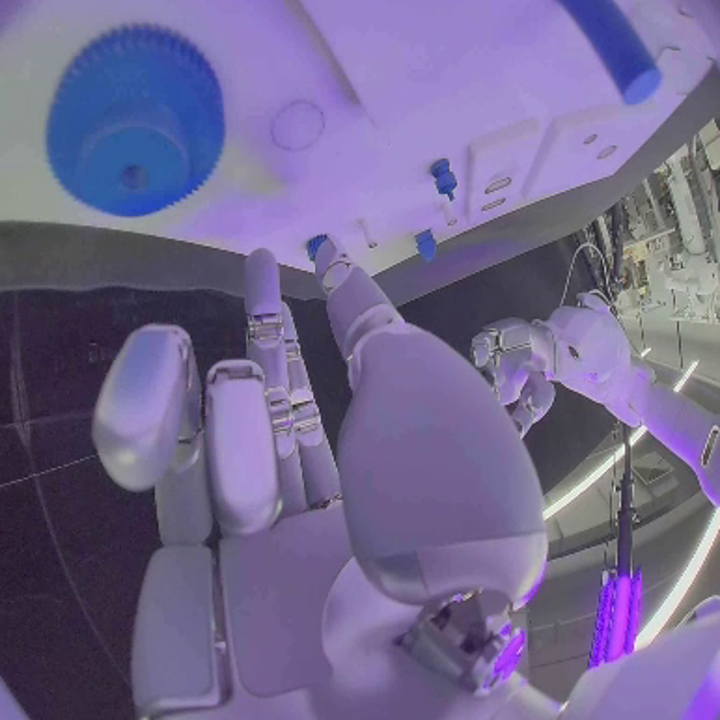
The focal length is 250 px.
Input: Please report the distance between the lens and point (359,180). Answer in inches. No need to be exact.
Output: Approx. 6 in
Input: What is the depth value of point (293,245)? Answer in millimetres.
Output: Approx. 188 mm
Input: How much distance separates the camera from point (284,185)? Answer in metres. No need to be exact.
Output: Approx. 0.12 m
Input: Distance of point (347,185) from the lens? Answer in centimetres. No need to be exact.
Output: Approx. 14 cm
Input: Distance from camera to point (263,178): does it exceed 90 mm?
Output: Yes
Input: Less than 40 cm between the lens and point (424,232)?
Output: Yes
